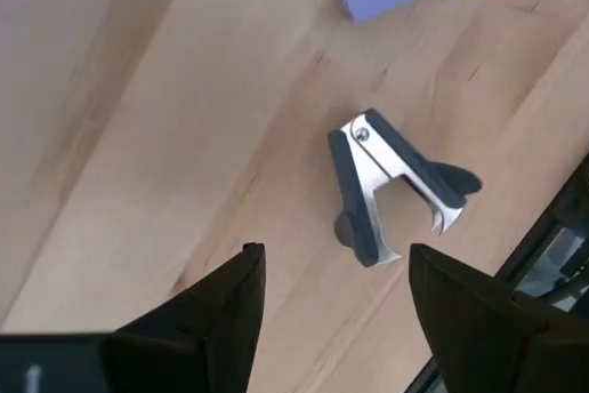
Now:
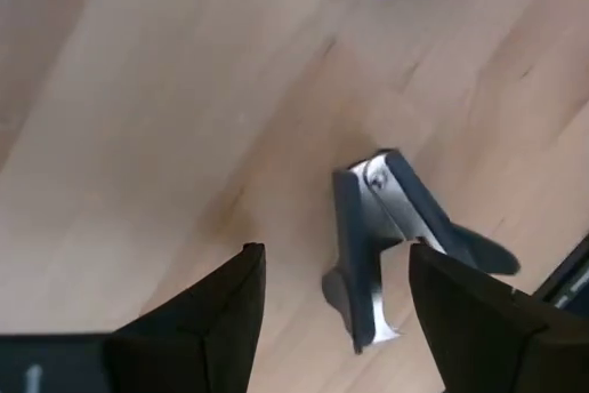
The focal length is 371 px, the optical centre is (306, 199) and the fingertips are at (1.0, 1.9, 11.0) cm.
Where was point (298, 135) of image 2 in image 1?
[299, 122]
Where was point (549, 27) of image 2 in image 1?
[488, 39]
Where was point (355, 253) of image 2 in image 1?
[354, 194]
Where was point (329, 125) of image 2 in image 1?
[321, 116]
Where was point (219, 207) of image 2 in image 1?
[244, 181]
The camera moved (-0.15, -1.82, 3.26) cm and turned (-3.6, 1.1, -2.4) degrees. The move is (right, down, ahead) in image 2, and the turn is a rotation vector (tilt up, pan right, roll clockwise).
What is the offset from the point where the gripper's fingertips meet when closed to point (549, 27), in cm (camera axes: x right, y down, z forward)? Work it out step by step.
In image 1: (488, 39)
Lens distortion: small
Without the rotation = (488, 39) rotated by (3.6, -1.1, 2.4) degrees = (491, 20)
Parallax in x = 491 - 549 = -58 px
Pixels from centre = 491 - 306 = 185 px
Depth = (focal length * move right - pixels from centre * move ahead) / parallax = (371 * (-0.15) - 185 * 3.26) / (-58) = (-55.65 - 603.1) / (-58) = -658.75 / (-58) = 11.4 cm
Right of the camera = (x - centre x) * depth / focal length = (549 - 306) * 11.4 / 371 = 7.5 cm
Down from the camera = (y - centre y) * depth / focal length = (27 - 199) * 11.4 / 371 = -5.3 cm
Offset = (right, down, depth) - fingertips = (7.5, -5.3, 11.4) - (1.0, 1.9, 11.0) = (6.5, -7.2, 0.4) cm
If I closed now, would that point be between the fingertips? no
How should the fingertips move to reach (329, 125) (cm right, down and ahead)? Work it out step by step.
In image 1: (321, 116)
Lens distortion: small
Without the rotation = (321, 116) rotated by (3.6, -1.1, 2.4) degrees = (318, 92)
Parallax in y = 92 - 125 = -33 px
Pixels from centre = 92 - 199 = -107 px
Depth = (focal length * move down - pixels from centre * move ahead) / parallax = (371 * (-1.82) - (-107) * 3.26) / (-33) = (-675.22 - (-348.82)) / (-33) = -326.4 / (-33) = 9.9 cm
Right of the camera = (x - centre x) * depth / focal length = (329 - 306) * 9.9 / 371 = 0.6 cm
Down from the camera = (y - centre y) * depth / focal length = (125 - 199) * 9.9 / 371 = -2.0 cm
Offset = (right, down, depth) - fingertips = (0.6, -2.0, 9.9) - (1.0, 1.9, 11.0) = (-0.4, -3.9, -1.1) cm
If I closed now, would that point be between the fingertips? no
